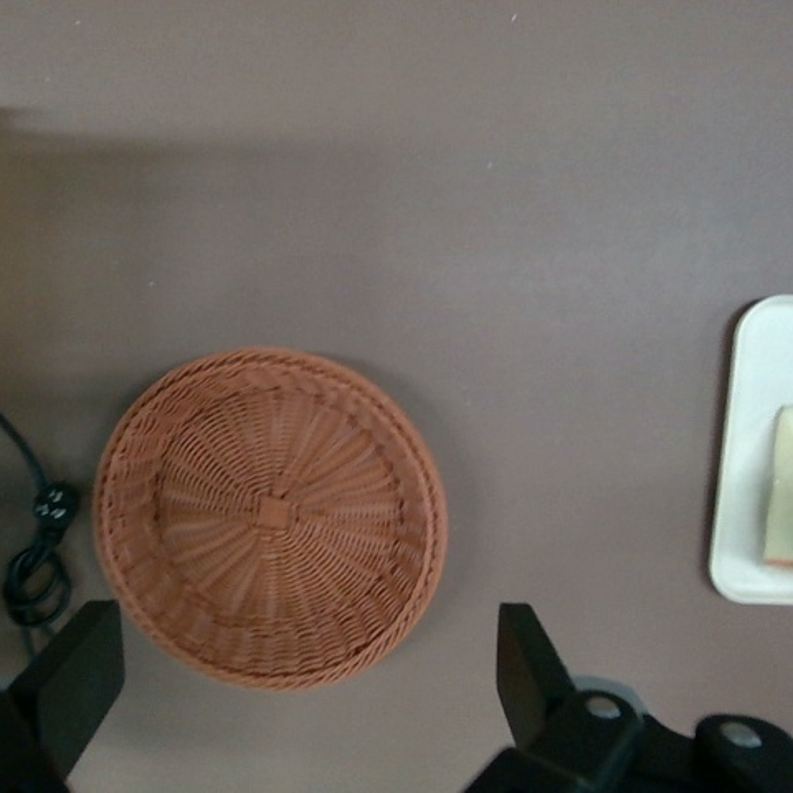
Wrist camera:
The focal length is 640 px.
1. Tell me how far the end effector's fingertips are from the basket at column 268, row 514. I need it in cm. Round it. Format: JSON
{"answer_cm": 41}
